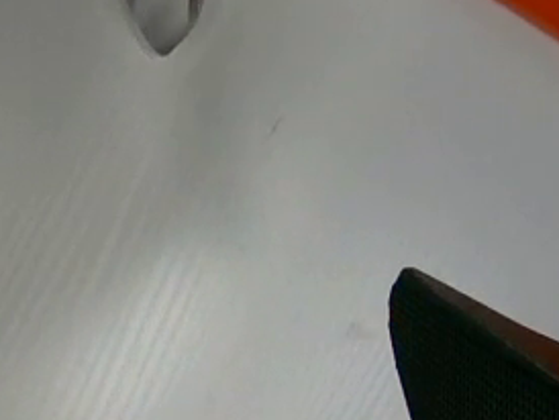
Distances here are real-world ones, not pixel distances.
> Could you work out the distance between point (x=302, y=288) and point (x=7, y=239)?
4.4 inches
> Distance of point (x=423, y=133) from the lens?
12.2 inches
> Now determine: point (x=423, y=308) or point (x=7, y=239), which is farther from the camera?
Point (x=7, y=239)
> What depth would a depth sensor at the camera report for point (x=78, y=102)?
11.2 inches
> Quick one: depth of point (x=154, y=404)?
12.0 inches
> At what distance from the camera does point (x=86, y=33) appear?
11.1 inches
> If you stretched a string from point (x=78, y=102) straight to point (x=423, y=133), how long would it be?
5.1 inches
> So how far away from us is point (x=302, y=288) in this picture?
12.2 inches
